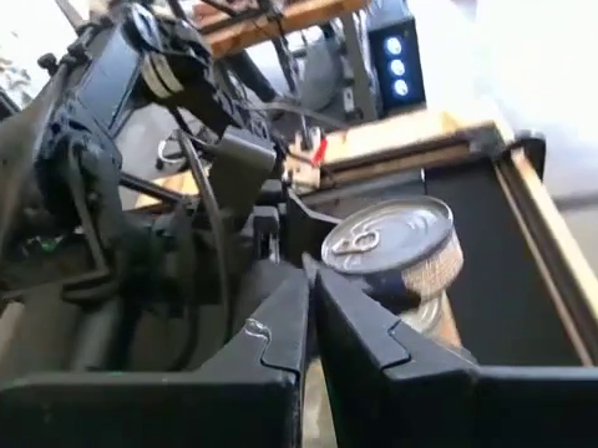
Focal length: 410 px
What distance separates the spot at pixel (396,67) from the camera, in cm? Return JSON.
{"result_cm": 212.7}

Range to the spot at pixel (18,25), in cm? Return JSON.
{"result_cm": 250.9}

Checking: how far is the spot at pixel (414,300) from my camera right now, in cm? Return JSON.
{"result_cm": 24.0}

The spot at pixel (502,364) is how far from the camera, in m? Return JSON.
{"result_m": 0.447}

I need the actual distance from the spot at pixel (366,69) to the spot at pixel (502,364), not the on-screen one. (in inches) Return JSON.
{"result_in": 56.2}

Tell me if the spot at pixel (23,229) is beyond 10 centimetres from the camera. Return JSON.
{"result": true}

